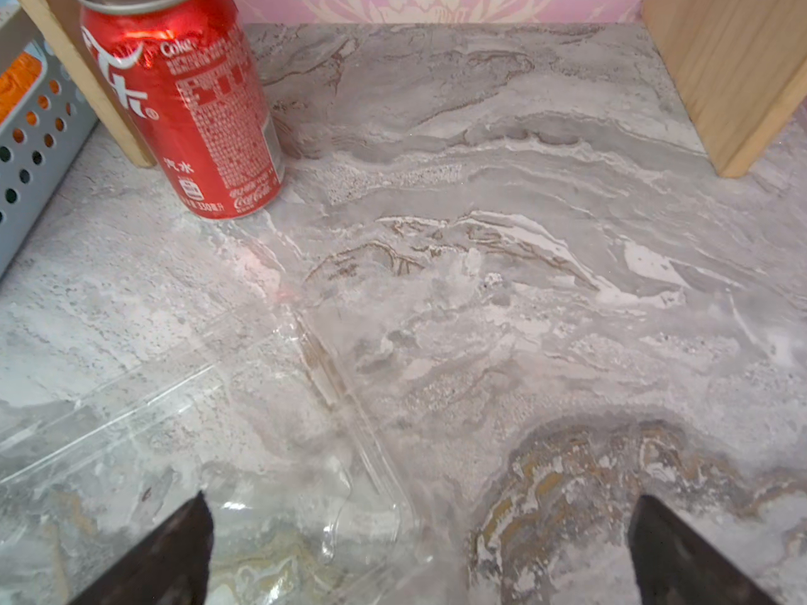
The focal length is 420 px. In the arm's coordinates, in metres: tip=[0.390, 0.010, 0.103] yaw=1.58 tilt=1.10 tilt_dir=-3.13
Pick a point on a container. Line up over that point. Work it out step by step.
Container: at (164, 38)
Going straight down, the gripper lands at: (417, 563)
Offset right in the picture ~ -0.105 m
Offset up in the picture ~ 0.164 m
Picture right, in the arm's axes = (cos(yaw), sin(yaw)) = (cos(1.58), sin(1.58)) = (-0.009, 1.000)
Picture up, in the arm's axes = (-sin(yaw), cos(yaw)) = (-1.000, -0.009)
Move = offset right * picture right + offset up * picture up = -0.105 * (-0.009, 1.000) + 0.164 * (-1.000, -0.009) = (-0.163, -0.106) m
Goal = tip + move = (0.390, 0.010) + (-0.163, -0.106) = (0.227, -0.096) m
Length of the move = sqrt((-0.163)**2 + (-0.106)**2) = 0.194 m
Already lined up (within 0.02 m)? 0.194 >= 0.02, so no
